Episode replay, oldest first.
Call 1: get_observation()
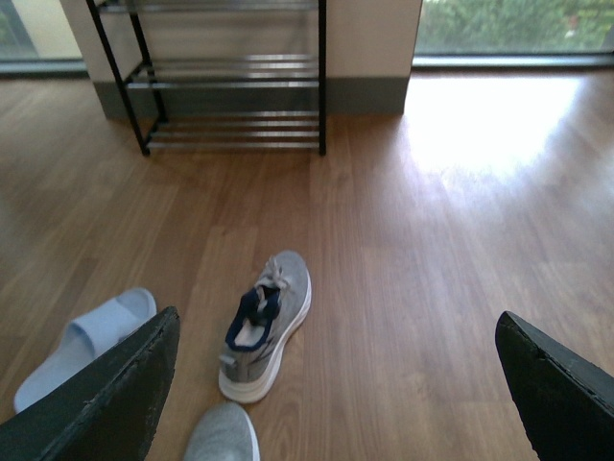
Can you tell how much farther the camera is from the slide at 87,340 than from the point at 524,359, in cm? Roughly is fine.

54

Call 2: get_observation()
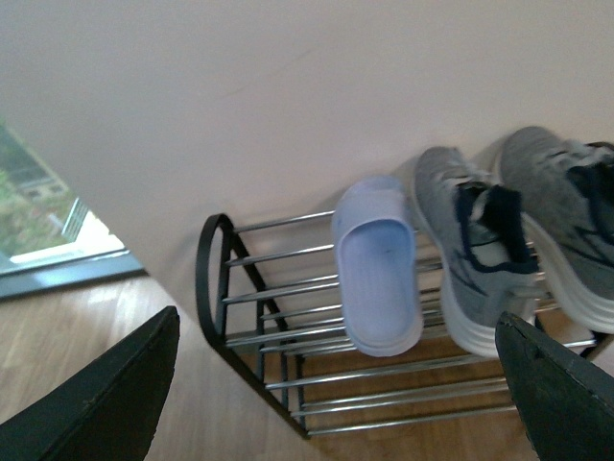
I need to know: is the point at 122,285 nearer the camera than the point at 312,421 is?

no

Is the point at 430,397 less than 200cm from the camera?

yes

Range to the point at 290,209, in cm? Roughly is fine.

56

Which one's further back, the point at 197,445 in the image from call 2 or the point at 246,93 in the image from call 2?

point at 197,445 in the image from call 2

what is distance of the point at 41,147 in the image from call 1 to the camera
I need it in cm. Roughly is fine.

109

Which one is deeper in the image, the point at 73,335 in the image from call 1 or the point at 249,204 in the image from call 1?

point at 249,204 in the image from call 1

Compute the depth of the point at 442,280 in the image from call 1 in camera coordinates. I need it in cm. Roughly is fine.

71

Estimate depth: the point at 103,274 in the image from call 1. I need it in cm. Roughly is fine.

73

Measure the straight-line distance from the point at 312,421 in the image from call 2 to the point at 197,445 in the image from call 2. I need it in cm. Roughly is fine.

27

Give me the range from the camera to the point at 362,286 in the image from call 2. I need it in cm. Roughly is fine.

42

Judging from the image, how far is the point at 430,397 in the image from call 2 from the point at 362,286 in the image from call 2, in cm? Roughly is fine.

53

